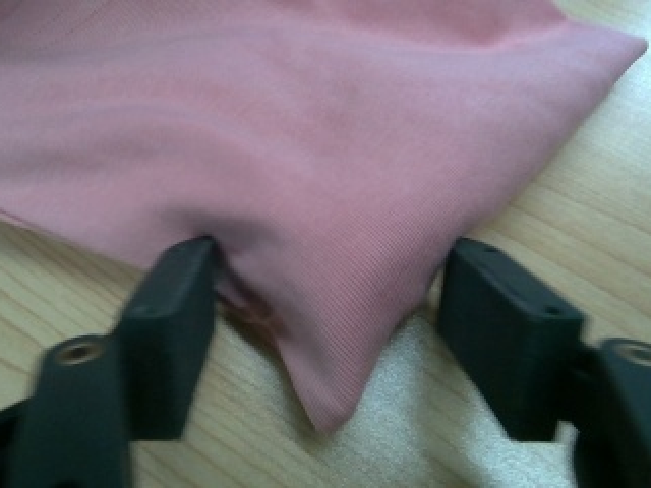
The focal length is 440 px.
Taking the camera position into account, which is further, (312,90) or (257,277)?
(312,90)

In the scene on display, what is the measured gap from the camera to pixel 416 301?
9.0cm

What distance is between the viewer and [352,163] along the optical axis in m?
0.092

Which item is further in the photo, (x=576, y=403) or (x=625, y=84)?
(x=625, y=84)

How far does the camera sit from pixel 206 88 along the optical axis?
10.0cm

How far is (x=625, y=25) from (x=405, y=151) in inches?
5.57

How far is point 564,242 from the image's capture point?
0.125 meters

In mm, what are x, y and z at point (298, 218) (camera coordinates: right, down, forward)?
(-5, -5, 83)

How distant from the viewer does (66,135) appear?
91mm

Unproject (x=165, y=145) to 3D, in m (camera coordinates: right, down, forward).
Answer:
(-0.034, -0.021, 0.092)

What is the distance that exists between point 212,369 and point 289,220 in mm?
44

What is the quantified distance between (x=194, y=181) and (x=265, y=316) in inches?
1.23

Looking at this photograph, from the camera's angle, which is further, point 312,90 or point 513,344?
point 312,90

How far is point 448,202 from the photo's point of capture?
0.292ft

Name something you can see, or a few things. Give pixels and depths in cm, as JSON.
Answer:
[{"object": "pink cloth", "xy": [285, 131], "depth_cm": 9.7}]

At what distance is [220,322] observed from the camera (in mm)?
98

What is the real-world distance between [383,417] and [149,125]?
0.082 metres

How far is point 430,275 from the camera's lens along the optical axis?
0.294ft
